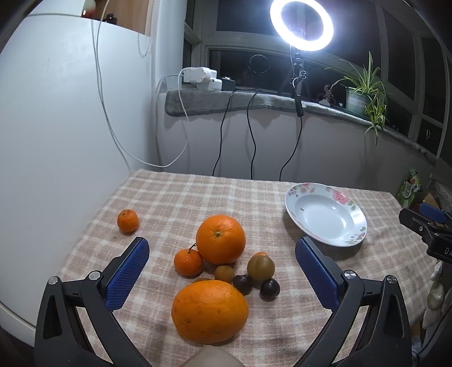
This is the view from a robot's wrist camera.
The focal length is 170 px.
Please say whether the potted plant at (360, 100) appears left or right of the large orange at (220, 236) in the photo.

right

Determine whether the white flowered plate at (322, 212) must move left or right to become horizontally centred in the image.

left

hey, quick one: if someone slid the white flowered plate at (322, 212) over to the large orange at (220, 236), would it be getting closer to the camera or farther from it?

closer

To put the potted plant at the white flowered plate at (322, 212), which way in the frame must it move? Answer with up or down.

down

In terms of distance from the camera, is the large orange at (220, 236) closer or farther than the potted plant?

closer

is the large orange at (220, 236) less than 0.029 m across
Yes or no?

No

